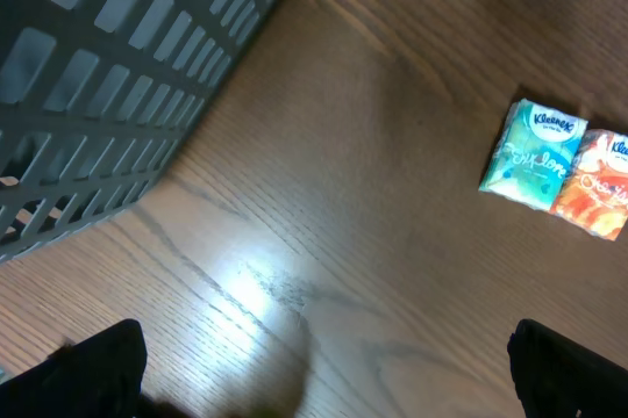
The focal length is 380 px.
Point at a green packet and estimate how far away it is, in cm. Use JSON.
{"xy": [528, 170], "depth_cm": 28.4}
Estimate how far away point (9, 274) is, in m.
0.351
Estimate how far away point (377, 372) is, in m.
0.339
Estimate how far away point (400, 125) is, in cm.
31.6
